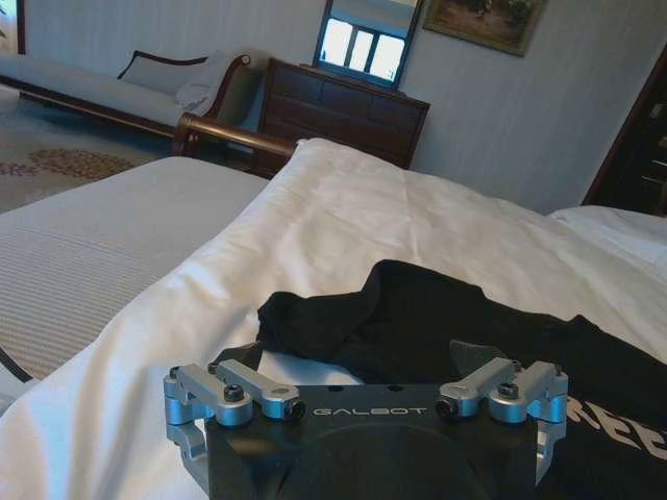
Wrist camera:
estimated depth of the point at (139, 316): 36.0 cm.
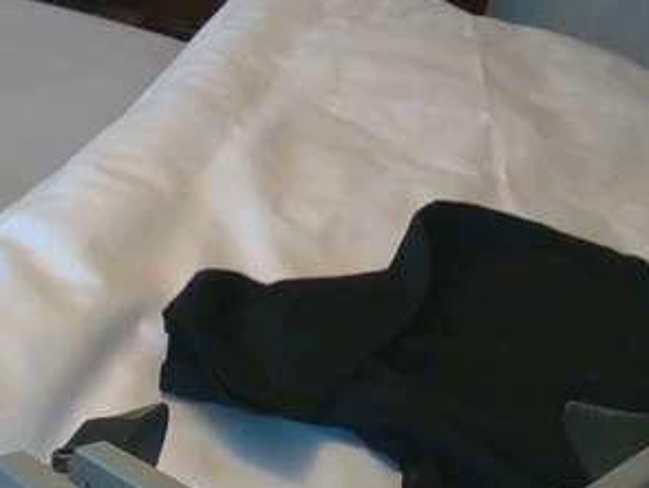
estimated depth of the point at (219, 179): 55.5 cm.
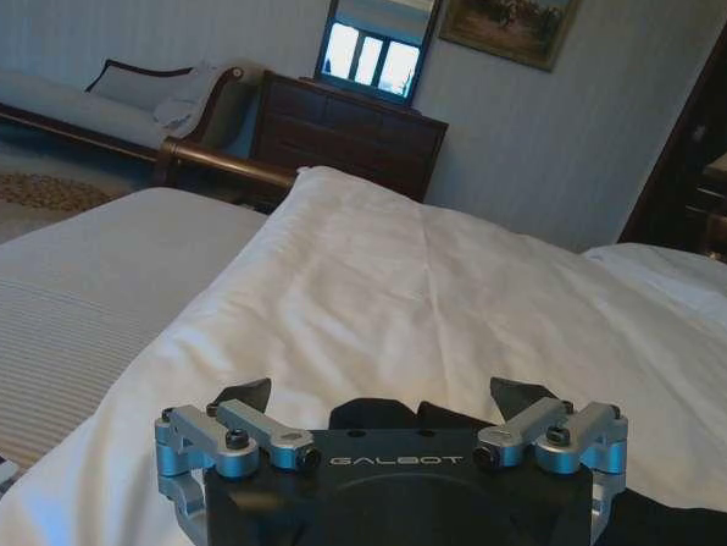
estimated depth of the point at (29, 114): 270.7 cm.
